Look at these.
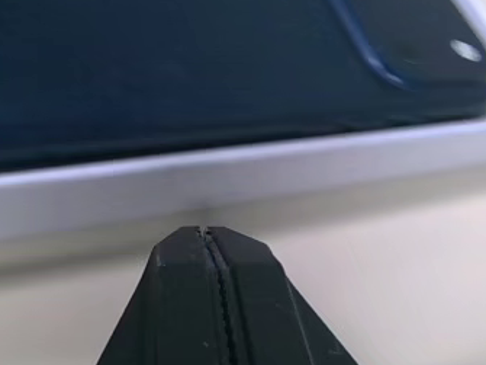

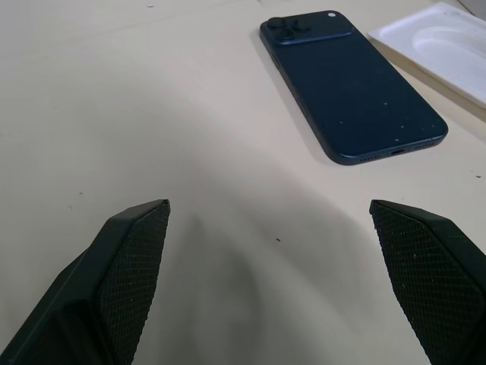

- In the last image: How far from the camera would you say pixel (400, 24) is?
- 231 millimeters
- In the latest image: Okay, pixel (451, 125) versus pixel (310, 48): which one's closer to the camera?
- pixel (451, 125)
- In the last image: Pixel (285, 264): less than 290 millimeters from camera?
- yep
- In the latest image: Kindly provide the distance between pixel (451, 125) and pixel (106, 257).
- 199 millimeters
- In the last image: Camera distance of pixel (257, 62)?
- 214 millimeters
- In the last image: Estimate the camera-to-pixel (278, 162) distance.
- 160 millimeters
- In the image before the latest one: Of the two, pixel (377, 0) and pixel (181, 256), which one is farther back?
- pixel (377, 0)
